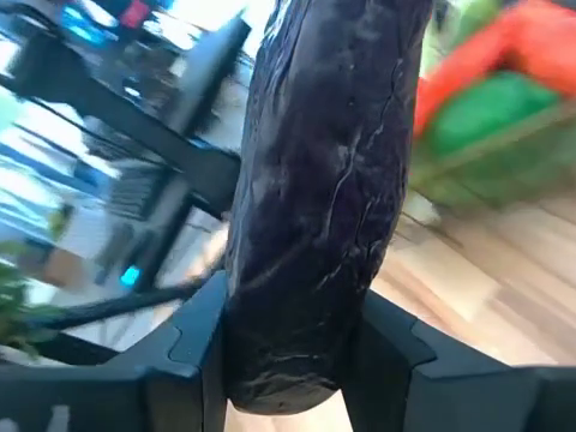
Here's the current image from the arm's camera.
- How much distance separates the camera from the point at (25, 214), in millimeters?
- ~3763 millimeters
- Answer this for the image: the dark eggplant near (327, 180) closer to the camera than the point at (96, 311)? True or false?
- true
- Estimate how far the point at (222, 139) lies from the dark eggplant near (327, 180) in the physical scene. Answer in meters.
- ~0.890 meters
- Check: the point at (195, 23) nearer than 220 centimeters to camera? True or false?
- true
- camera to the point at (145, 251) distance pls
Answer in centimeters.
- ~82.3 centimeters
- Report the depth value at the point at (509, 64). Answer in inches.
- ~12.1 inches
